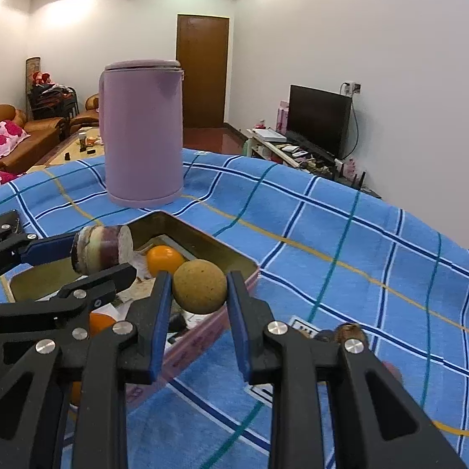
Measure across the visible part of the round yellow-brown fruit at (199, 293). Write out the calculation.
Real size ≈ 2.5 cm
Edges: (199, 259), (199, 314)
Apparent size = 314 − 259 = 55 px
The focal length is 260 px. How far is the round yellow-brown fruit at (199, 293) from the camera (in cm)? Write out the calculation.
Depth = focal length × real size / apparent size = 260 × 2.5 / 55 = 11.8 cm
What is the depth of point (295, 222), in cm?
34.7
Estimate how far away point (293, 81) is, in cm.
216.1
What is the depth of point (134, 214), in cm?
38.8
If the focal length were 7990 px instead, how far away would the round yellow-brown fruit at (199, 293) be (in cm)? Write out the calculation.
Depth = focal length × real size / apparent size = 7990 × 2.5 / 55 = 363.2 cm
